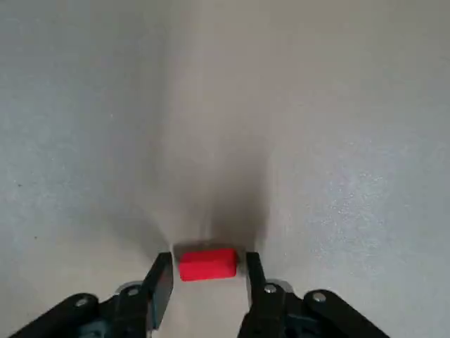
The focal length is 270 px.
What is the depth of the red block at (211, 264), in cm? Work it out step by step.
Real span ≈ 3.2 cm
Edges: (178, 267), (236, 262)
Span in the image = √((236 - 178)² + (267 - 262)²) = 58 px
Distance = focal length × real span / span in the image = 270 × 3.2 / 58 = 14.9 cm
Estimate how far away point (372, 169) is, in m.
0.145
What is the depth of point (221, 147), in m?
0.147
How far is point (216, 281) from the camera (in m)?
0.162
